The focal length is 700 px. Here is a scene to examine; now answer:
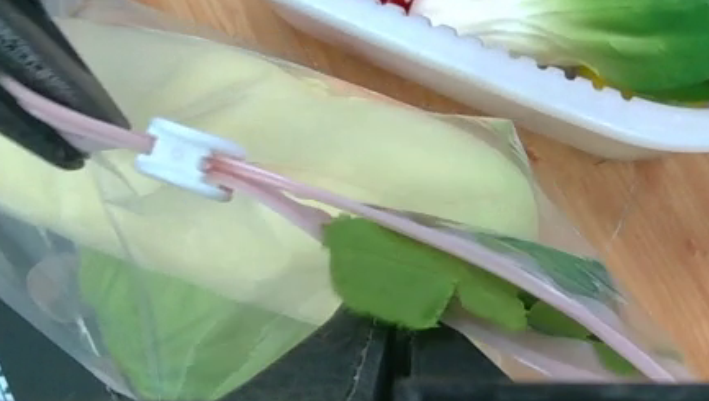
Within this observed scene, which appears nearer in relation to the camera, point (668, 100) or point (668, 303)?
point (668, 100)

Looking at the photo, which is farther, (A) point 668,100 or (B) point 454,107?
(B) point 454,107

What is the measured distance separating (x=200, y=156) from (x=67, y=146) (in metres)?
0.034

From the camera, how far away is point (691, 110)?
259mm

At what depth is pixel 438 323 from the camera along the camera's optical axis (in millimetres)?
108

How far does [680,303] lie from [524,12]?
18.9cm

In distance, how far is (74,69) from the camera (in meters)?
0.135

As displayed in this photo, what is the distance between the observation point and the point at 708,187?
1.291 ft

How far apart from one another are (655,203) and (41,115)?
353 millimetres

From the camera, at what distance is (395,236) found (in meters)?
0.108

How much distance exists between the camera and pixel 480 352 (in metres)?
0.096

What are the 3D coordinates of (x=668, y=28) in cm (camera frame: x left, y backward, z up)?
(-12.9, -27.6, 7.1)

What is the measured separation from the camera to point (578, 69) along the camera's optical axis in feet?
1.122

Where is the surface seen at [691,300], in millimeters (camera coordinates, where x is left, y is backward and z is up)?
(-193, -383, -57)

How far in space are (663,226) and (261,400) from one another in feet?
1.200

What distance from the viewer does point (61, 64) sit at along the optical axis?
131 millimetres

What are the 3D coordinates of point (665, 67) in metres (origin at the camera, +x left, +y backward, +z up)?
(-0.131, -0.282, 0.056)

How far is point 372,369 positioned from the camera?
9.3 centimetres

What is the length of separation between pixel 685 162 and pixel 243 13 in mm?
289

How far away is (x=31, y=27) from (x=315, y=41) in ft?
1.072
